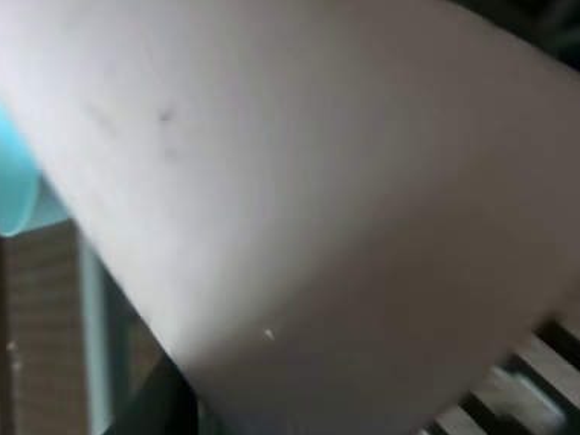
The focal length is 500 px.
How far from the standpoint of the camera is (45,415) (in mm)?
408

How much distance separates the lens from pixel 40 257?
0.411 meters

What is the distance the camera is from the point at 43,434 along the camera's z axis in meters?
0.411

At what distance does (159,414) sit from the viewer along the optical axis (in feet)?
0.214

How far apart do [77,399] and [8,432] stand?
156 mm

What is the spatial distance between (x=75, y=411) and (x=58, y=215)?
15.1 centimetres

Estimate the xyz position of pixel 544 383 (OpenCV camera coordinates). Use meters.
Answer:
(0.076, 0.050, 0.161)

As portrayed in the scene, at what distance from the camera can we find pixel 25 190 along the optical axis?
0.384 meters

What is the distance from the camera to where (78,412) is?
364mm

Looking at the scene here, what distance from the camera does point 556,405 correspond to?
6.27 inches

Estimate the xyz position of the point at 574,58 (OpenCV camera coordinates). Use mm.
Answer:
(80, -45, 148)

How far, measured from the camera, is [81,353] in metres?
0.361

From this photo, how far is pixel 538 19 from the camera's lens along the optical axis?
15.5cm

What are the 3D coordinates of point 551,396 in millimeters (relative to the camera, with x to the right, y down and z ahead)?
(78, 53, 160)
